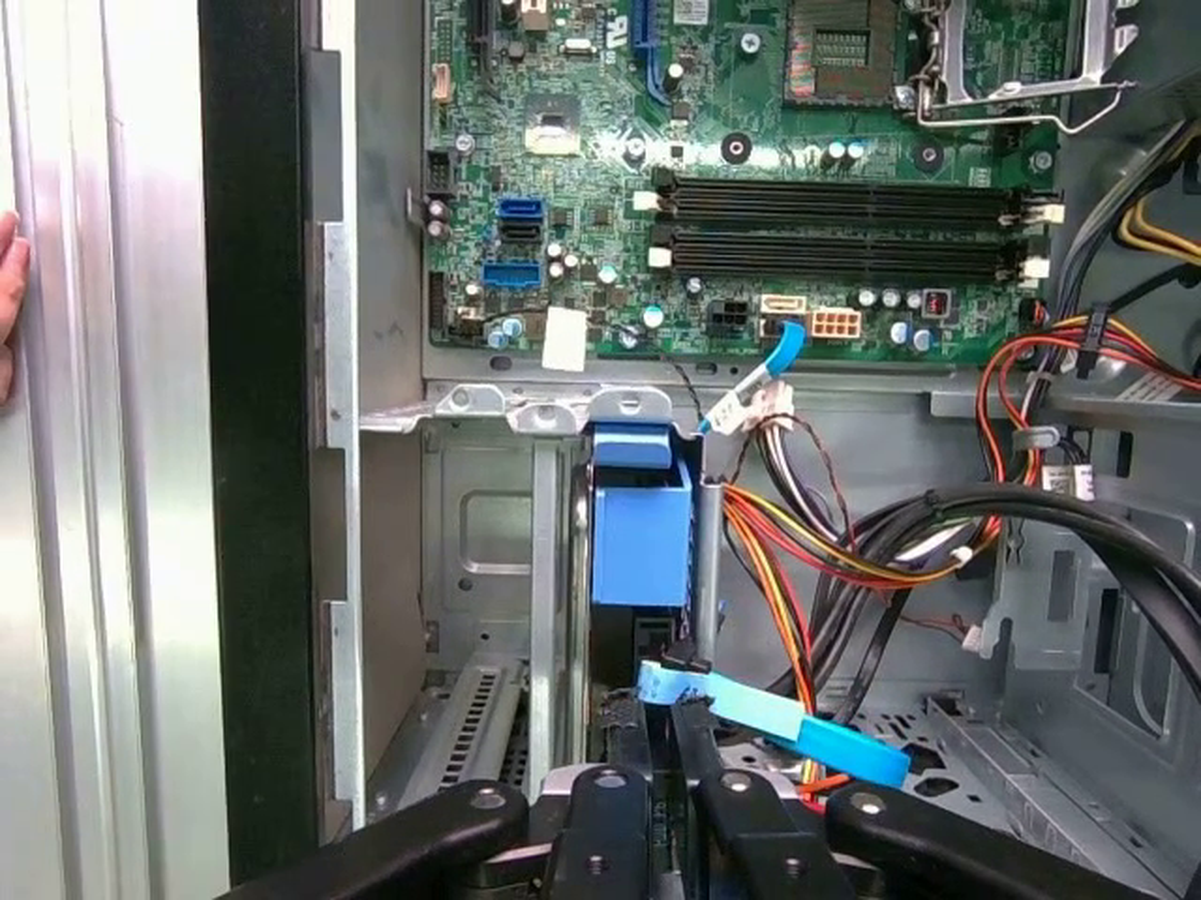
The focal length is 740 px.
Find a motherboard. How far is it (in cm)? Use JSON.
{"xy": [699, 173], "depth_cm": 29.2}
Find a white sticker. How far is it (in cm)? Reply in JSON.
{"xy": [565, 345], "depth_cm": 24.5}
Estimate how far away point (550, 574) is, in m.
0.17
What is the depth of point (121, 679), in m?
0.34
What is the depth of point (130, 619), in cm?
33.1
